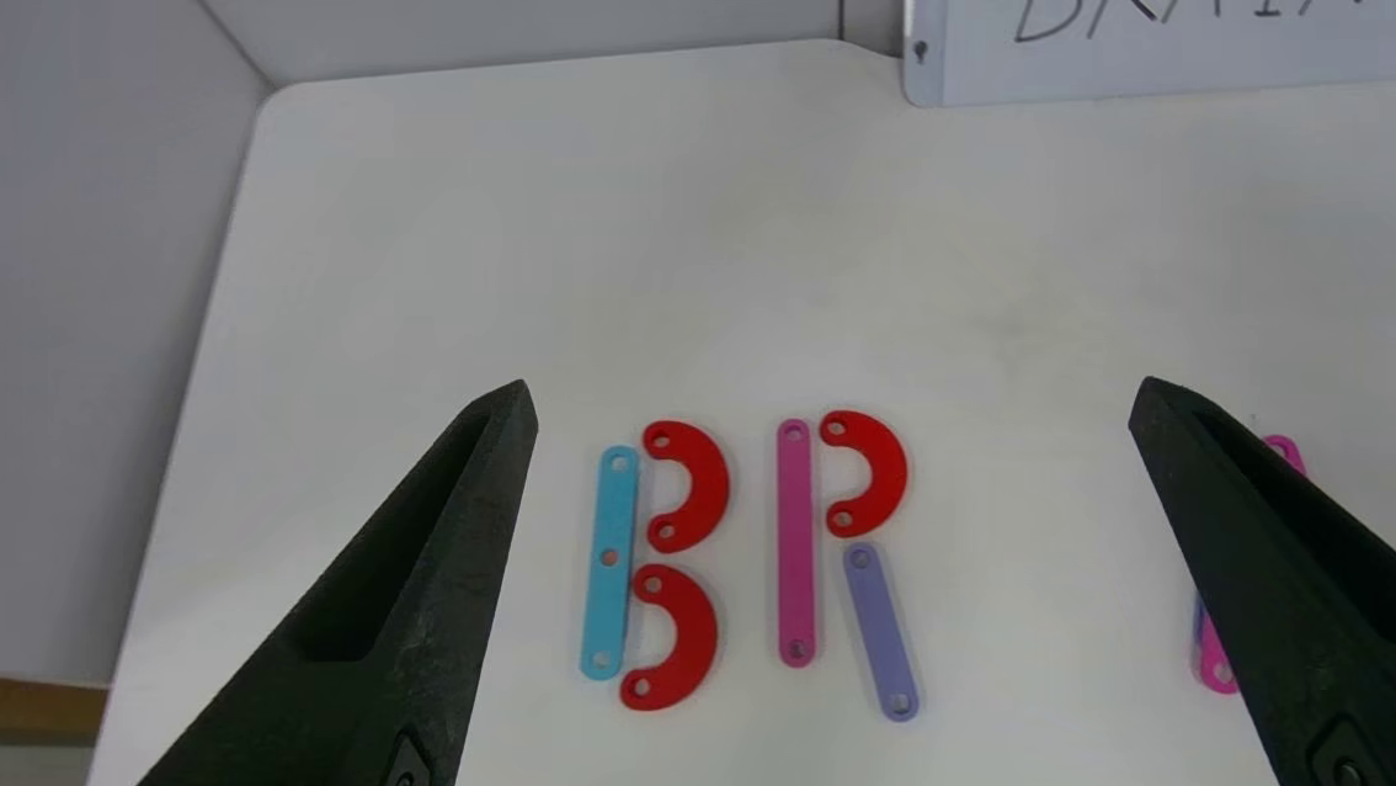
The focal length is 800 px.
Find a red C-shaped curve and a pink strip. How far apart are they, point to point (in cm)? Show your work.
Red C-shaped curve: pixel (851, 429), depth ≈ 42.9 cm
Pink strip: pixel (795, 484), depth ≈ 41.7 cm
Gap across the image ≈ 4.2 cm
Depth gap = 42.9 − 41.7 = 1.2 cm
Straight-line distance = √(gap across the image² + depth gap²) = √(4.2² + 1.2²) = 4.4 cm
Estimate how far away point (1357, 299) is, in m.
0.443
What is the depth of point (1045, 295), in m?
0.458
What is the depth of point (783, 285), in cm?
47.3
